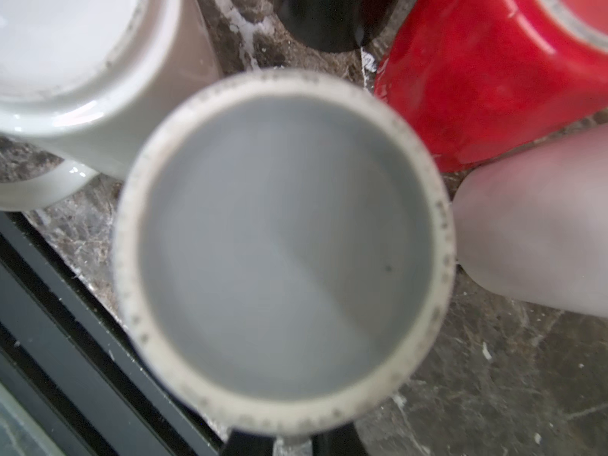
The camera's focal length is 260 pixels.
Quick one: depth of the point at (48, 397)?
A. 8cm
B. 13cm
B.

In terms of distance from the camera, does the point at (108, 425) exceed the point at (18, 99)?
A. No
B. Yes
B.

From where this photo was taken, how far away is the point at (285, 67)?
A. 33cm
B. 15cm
B.

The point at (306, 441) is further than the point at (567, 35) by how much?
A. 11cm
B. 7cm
B.

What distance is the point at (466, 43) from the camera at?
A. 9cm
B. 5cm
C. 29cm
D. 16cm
A.

